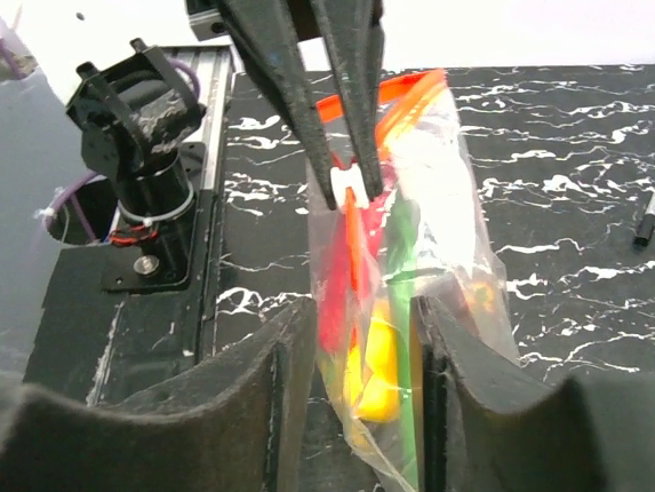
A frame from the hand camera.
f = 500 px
The camera depth at point column 399, row 30 is 67 centimetres.
Between point column 54, row 204 and point column 533, row 61, the distance is 64 centimetres.
Going straight from point column 399, row 30 to point column 614, row 72 covers 32 centimetres.
From the camera, point column 54, row 204 is more distant than point column 306, row 485 by 18 centimetres.
The camera sees point column 145, row 304 at a depth of 42 centimetres.
In this image, the depth of point column 78, row 142 is roughly 57 centimetres.
From the viewpoint of this photo, point column 533, row 61 is 70 centimetres away.
